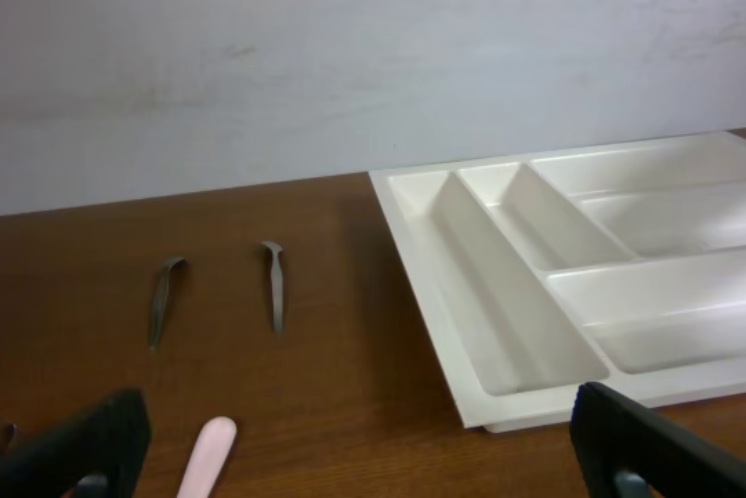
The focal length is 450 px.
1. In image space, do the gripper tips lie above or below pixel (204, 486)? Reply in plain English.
In the photo, the gripper tips are above pixel (204, 486).
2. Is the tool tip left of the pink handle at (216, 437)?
no
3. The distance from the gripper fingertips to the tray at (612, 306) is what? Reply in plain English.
The tray at (612, 306) lies roughly 31.2 centimetres from the fingertips.
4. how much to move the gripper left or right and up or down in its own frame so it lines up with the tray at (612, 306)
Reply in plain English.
The alignment correction needed for the tray at (612, 306) in the gripper's frame is 19.1 centimetres right and 11.7 centimetres down.
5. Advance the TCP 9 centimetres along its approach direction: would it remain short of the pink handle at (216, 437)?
yes
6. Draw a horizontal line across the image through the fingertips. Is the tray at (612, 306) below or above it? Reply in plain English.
In the image, the tray at (612, 306) is above the fingertips.
